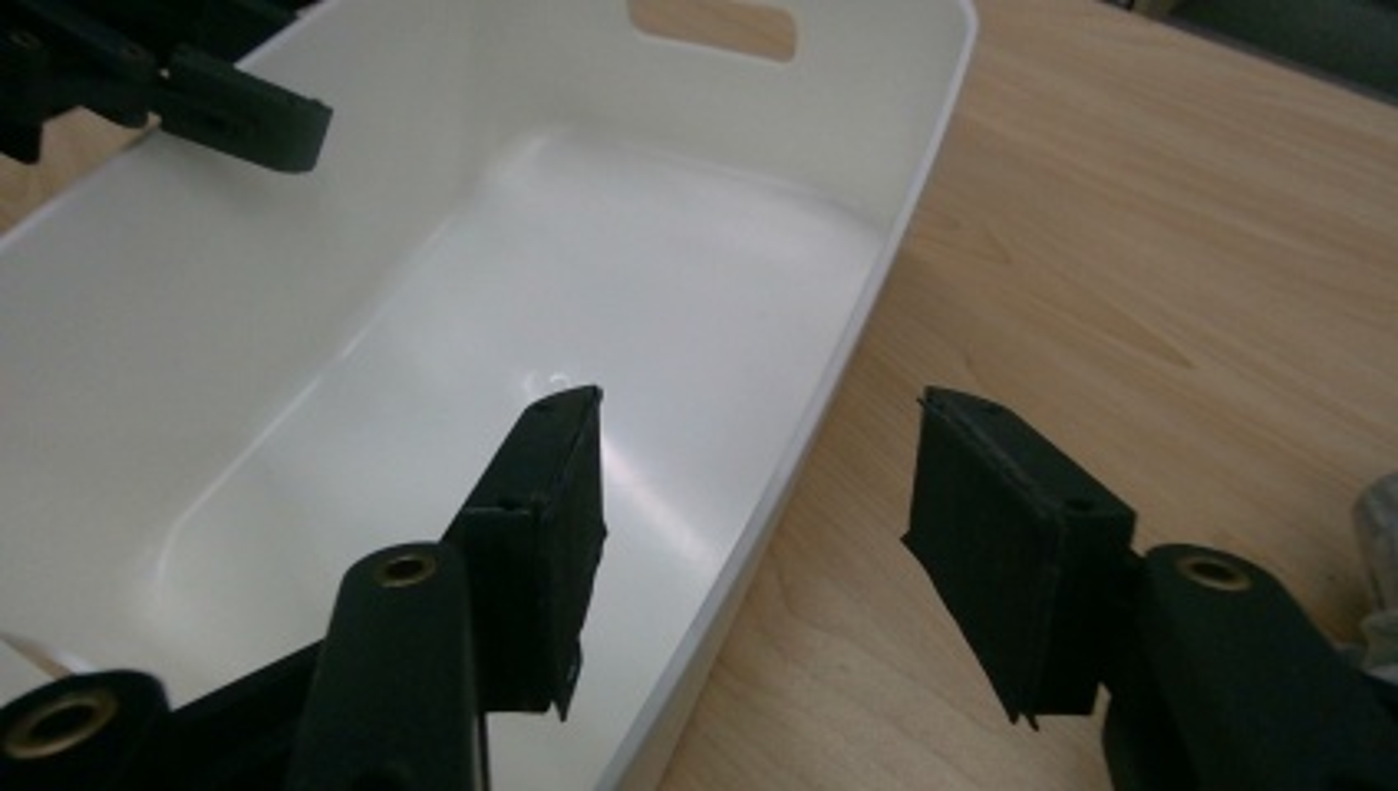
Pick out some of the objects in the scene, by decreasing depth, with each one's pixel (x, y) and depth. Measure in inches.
- white plastic bin: [225, 387]; 9.4 in
- gray cylindrical object: [1376, 509]; 7.0 in

